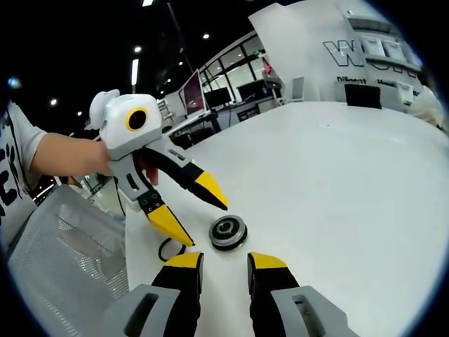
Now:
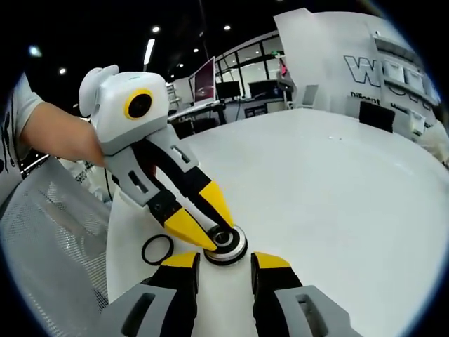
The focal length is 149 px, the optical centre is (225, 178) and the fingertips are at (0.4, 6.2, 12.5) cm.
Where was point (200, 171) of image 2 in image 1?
[194, 165]
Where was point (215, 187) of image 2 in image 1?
[208, 176]
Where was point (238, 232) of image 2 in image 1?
[238, 220]
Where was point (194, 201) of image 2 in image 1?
[193, 191]
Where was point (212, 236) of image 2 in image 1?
[215, 227]
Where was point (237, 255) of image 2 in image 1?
[237, 239]
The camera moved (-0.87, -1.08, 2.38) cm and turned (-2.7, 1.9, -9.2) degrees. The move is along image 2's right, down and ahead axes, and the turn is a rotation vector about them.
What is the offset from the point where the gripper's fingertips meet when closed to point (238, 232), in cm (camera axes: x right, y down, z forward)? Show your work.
Same point in image 1: (238, 220)
Lens distortion: small
Corrected for the turn = (238, 220) rotated by (2.7, -1.9, 9.2) degrees = (227, 214)
Disparity in y = 214 - 232 = -18 px
Pixels from centre = 214 - 178 = 36 px
Depth = (focal length * move down - pixels from centre * move ahead) / disparity = (149 * (-1.08) - 36 * 2.38) / (-18) = (-160.92 - 85.68) / (-18) = -246.6 / (-18) = 13.7 cm
Right of the camera = (x - centre x) * depth / focal length = (238 - 225) * 13.7 / 149 = 1.2 cm
Down from the camera = (y - centre y) * depth / focal length = (232 - 178) * 13.7 / 149 = 5.0 cm
Offset = (right, down, depth) - fingertips = (1.2, 5.0, 13.7) - (0.4, 6.2, 12.5) = (0.8, -1.2, 1.2) cm
If I closed now, would that point be between the fingertips? maybe
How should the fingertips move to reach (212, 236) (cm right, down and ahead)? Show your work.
Same point in image 1: (215, 227)
Lens distortion: small
Corrected for the turn = (215, 227) rotated by (2.7, -1.9, 9.2) degrees = (203, 217)
Disparity in y = 217 - 236 = -19 px
Pixels from centre = 217 - 178 = 39 px
Depth = (focal length * move down - pixels from centre * move ahead) / disparity = (149 * (-1.08) - 39 * 2.38) / (-19) = (-160.92 - 92.82) / (-19) = -253.74 / (-19) = 13.4 cm
Right of the camera ≈ -1.3 cm
Down from the camera ≈ 5.5 cm
Offset = (right, down, depth) - fingertips = (-1.3, 5.5, 13.4) - (0.4, 6.2, 12.5) = (-1.7, -0.7, 0.9) cm
If I closed now, would that point be between the fingertips? maybe
